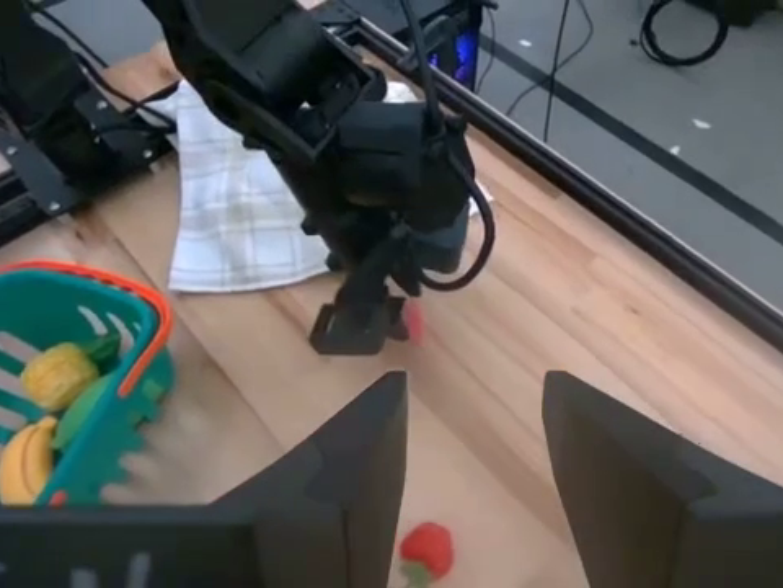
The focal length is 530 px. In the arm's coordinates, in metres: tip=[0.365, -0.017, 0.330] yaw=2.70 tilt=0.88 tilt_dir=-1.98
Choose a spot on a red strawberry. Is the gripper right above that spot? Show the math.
Red strawberry: at (428, 554)
Going straight down, the gripper lands at: (461, 544)
Gap right in the image ≈ -0.025 m
Gap up in the image ≈ -0.011 m
Image right, in the arm's axes = (cos(yaw), sin(yaw)) = (cos(2.70), sin(2.70)) = (-0.904, 0.427)
Image up, in the arm's axes = (-sin(yaw), cos(yaw)) = (-0.427, -0.904)
Move = gap right × image right + gap up × image up = -0.025 × (-0.904, 0.427) + (-0.011) × (-0.427, -0.904) = (0.027, -0.001) m
Target = tip + move = (0.365, -0.017) + (0.027, -0.001) = (0.392, -0.018) m
Distance to move = √(0.027² + (-0.001)²) = 0.027 m
Lined up (within 0.02 m)? 0.027 ≥ 0.02, so no
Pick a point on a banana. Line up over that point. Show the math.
Banana: at (22, 471)
Going straight down, the gripper lands at: (461, 544)
Gap right in the image ≈ -0.332 m
Gap up in the image ≈ 0.044 m
Image right, in the arm's axes = (cos(yaw), sin(yaw)) = (cos(2.70), sin(2.70)) = (-0.904, 0.427)
Image up, in the arm's axes = (-sin(yaw), cos(yaw)) = (-0.427, -0.904)
Move = gap right × image right + gap up × image up = -0.332 × (-0.904, 0.427) + 0.044 × (-0.427, -0.904) = (0.281, -0.182) m
Target = tip + move = (0.365, -0.017) + (0.281, -0.182) = (0.646, -0.199) m
Distance to move = √(0.281² + (-0.182)²) = 0.335 m
Already lined up (within 0.02 m)? 0.335 ≥ 0.02, so no
